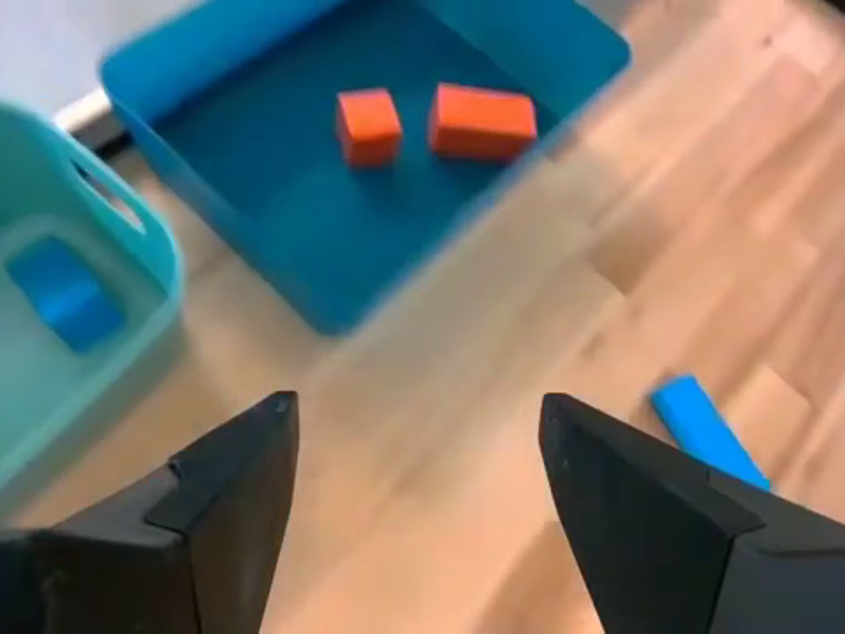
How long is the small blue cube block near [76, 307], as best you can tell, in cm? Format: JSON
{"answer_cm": 6.2}
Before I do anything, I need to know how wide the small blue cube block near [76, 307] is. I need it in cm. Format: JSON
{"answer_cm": 3.1}
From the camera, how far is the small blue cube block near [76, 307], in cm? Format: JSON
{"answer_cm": 27.8}
